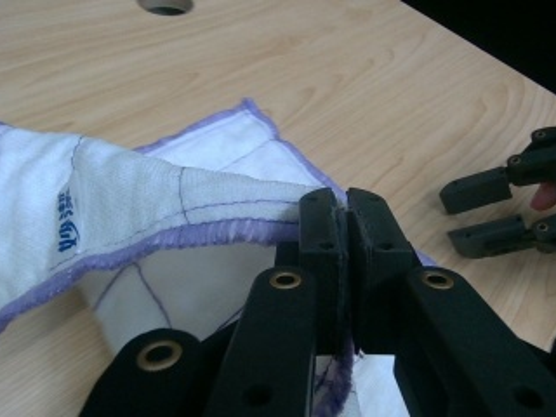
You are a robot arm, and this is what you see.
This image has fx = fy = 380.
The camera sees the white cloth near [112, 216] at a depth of 4.7 inches.
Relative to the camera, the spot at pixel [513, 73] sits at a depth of 14.7 inches.
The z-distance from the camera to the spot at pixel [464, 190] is 8.8 inches.
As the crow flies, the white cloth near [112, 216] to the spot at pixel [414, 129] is 9.7 inches.
